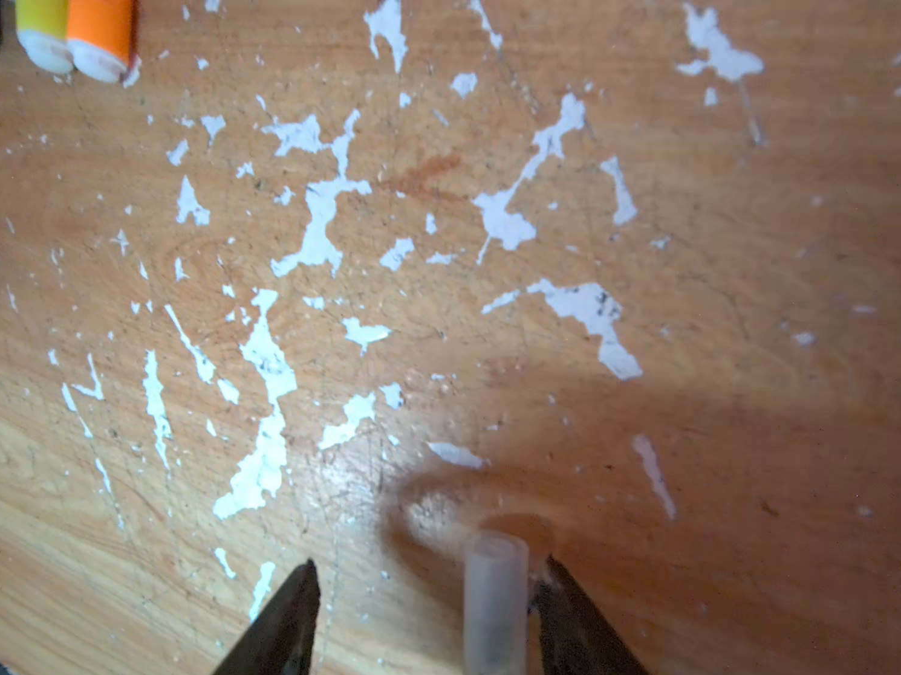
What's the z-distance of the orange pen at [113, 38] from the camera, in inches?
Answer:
5
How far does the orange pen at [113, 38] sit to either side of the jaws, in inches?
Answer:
left by 4
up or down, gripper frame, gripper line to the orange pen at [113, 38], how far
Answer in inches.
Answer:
up by 4
